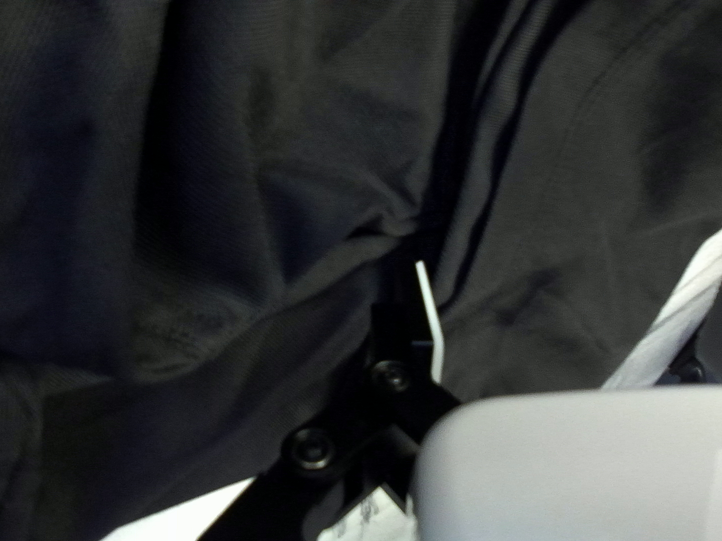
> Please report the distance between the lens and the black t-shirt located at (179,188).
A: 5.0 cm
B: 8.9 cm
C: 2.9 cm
B
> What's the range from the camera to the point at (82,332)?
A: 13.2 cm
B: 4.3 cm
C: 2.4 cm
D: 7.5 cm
D
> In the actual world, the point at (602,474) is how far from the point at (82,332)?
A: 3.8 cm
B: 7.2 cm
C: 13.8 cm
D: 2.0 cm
B
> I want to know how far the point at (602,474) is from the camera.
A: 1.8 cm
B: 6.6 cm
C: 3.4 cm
B
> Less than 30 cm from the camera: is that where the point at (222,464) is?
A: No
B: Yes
B
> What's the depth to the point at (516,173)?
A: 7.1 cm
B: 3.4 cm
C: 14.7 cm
C
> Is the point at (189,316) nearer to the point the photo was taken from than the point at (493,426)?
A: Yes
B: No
B
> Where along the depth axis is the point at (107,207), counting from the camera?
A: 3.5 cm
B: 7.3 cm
B
